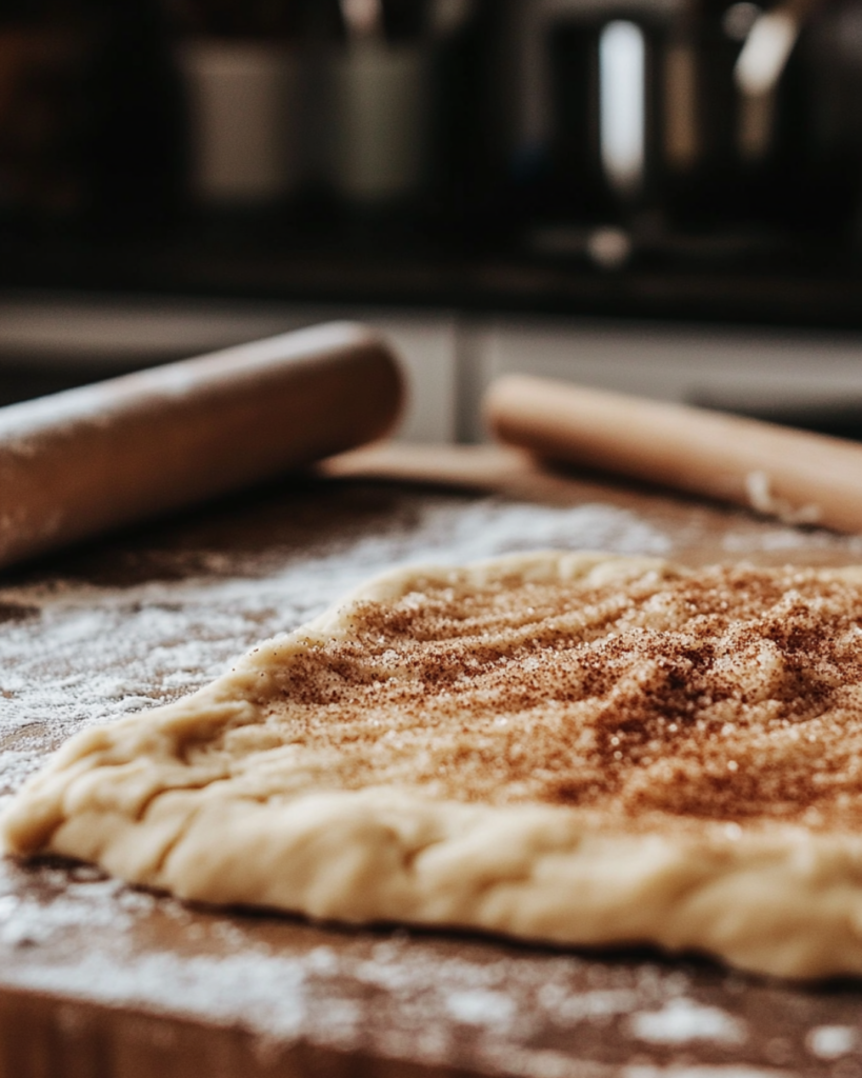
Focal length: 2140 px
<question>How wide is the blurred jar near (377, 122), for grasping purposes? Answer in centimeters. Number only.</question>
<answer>8</answer>
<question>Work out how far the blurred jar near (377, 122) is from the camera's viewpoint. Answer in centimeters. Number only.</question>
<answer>186</answer>
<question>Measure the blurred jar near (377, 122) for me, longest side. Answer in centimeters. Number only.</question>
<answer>15</answer>
